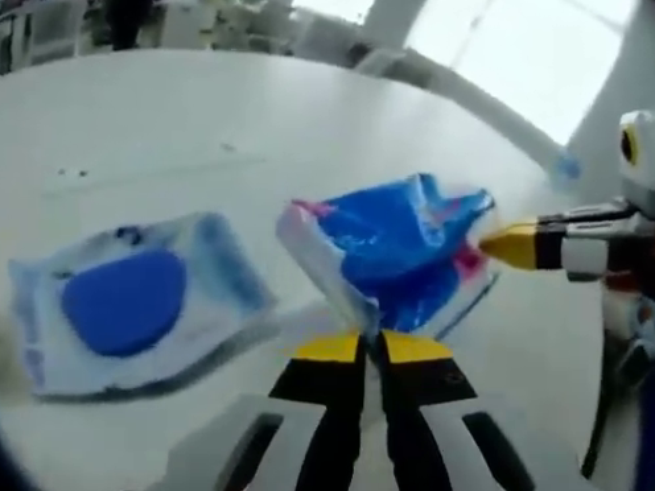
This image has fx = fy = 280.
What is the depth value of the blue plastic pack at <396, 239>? 139 mm.
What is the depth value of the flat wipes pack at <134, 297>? 160 mm.
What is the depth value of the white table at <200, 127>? 348 mm.
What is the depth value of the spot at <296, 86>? 602 mm.
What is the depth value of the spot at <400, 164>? 475 mm.
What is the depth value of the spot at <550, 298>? 342 mm.
